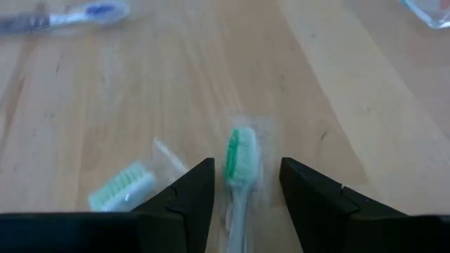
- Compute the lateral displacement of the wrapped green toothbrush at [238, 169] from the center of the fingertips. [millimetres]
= 5 to the left
